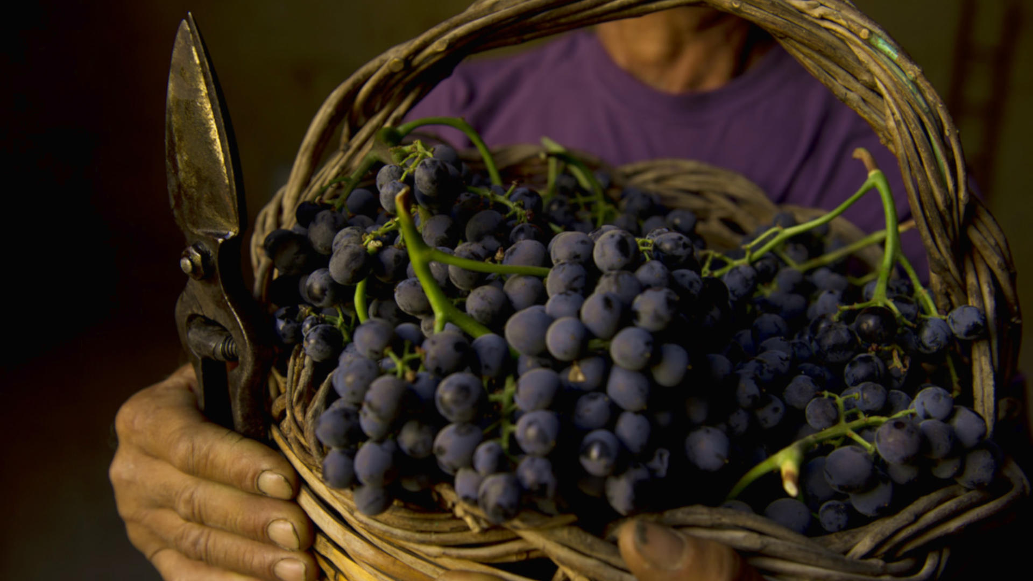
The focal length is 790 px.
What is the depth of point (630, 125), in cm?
65.9
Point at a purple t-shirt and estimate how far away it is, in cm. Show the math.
Pixel: (676, 126)
Opposite edges: (444, 80), (899, 171)
Size in pixels = sqrt((899 - 444)^2 + (171 - 80)^2) = 464 px
Real size ≈ 37.6 cm
Distance = focal length * real size / size in pixels = 790 * 37.6 / 464 = 64.0 cm
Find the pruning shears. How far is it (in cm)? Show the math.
Pixel: (212, 244)
Opposite edges: (187, 14), (243, 433)
Size in pixels = sqrt((243 - 187)^2 + (433 - 14)^2) = 423 px
Real size ≈ 17.0 cm
Distance = focal length * real size / size in pixels = 790 * 17.0 / 423 = 31.7 cm
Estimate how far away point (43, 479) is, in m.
0.83
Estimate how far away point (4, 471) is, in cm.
79.3
